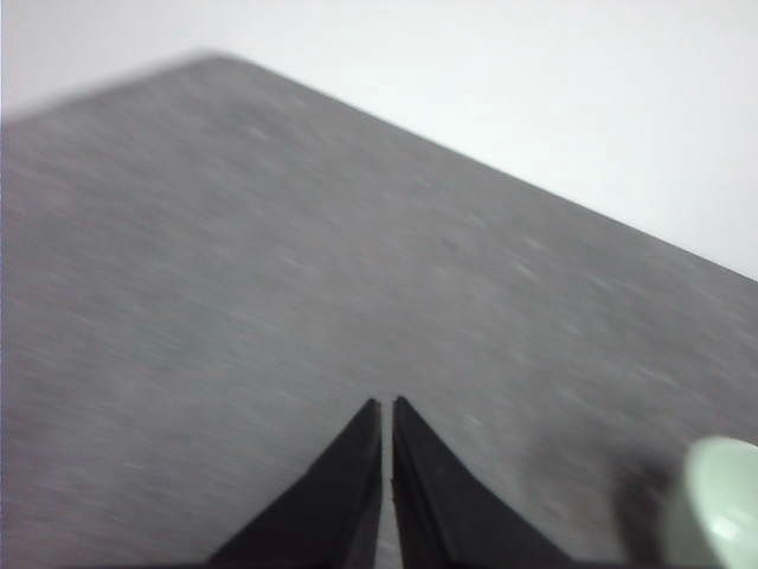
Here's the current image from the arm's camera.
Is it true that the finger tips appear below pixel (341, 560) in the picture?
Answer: no
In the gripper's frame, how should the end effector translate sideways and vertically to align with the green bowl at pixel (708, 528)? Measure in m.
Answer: right: 0.135, down: 0.106
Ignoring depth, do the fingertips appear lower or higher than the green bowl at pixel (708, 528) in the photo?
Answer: higher
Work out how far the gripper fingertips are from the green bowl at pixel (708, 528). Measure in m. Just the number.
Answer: 0.187
